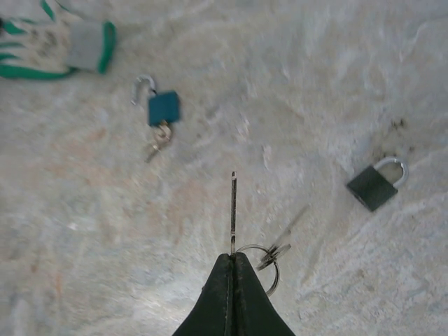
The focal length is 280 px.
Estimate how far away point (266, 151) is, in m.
0.281
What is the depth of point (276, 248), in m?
0.258
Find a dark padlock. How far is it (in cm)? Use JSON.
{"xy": [369, 187], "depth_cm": 23.8}
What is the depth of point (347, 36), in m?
0.283
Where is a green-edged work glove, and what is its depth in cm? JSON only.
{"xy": [38, 50], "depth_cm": 39.3}
